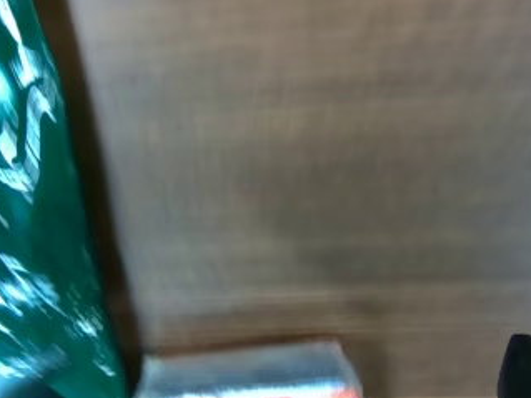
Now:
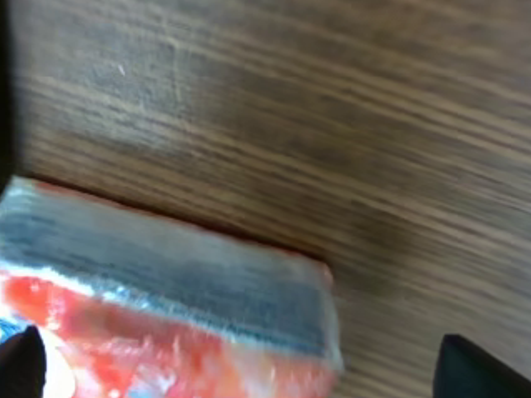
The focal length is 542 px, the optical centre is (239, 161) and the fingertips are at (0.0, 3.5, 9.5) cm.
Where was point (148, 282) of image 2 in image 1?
[242, 381]
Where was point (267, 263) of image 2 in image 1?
[301, 349]
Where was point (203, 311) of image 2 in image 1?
[276, 383]
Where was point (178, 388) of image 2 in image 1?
out of view
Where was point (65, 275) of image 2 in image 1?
[198, 395]
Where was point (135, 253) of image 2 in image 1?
[229, 371]
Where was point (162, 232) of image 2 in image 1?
[238, 356]
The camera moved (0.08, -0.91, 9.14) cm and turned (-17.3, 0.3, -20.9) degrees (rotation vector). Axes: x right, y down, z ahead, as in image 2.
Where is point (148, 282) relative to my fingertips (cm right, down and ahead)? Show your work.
Match in image 1: (242, 381)
Lens distortion: small
With the camera's turn undone = (242, 381) rotated by (17.3, -0.3, 20.9) degrees = (194, 197)
Disparity in y = 197 - 282 = -85 px
Pixels from centre = 197 - 161 = 36 px
Depth = (focal length × move down - pixels from centre × move ahead) / disparity = (542 × (-0.91) - 36 × 9.14) / (-85) = (-493.22 - 329.04) / (-85) = -822.26 / (-85) = 9.7 cm
Right of the camera = (x - centre x) × depth / focal length = (148 - 239) × 9.7 / 542 = -1.6 cm
Down from the camera = (y - centre y) × depth / focal length = (282 - 161) × 9.7 / 542 = 2.2 cm
Offset = (right, down, depth) - fingertips = (-1.6, 2.2, 9.7) - (0.0, 3.5, 9.5) = (-1.6, -1.3, 0.2) cm
Between the fingers? maybe
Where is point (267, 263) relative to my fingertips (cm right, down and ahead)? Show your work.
Match in image 1: (301, 349)
Lens distortion: small
With the camera's turn undone = (301, 349) rotated by (17.3, -0.3, 20.9) degrees = (256, 190)
Disparity in y = 190 - 263 = -73 px
Pixels from centre = 190 - 161 = 29 px
Depth = (focal length × move down - pixels from centre × move ahead) / disparity = (542 × (-0.91) - 29 × 9.14) / (-73) = (-493.22 - 265.06) / (-73) = -758.28 / (-73) = 10.4 cm
Right of the camera = (x - centre x) × depth / focal length = (267 - 239) × 10.4 / 542 = 0.5 cm
Down from the camera = (y - centre y) × depth / focal length = (263 - 161) × 10.4 / 542 = 2.0 cm
Offset = (right, down, depth) - fingertips = (0.5, 2.0, 10.4) - (0.0, 3.5, 9.5) = (0.5, -1.5, 0.9) cm
Between the fingers? maybe
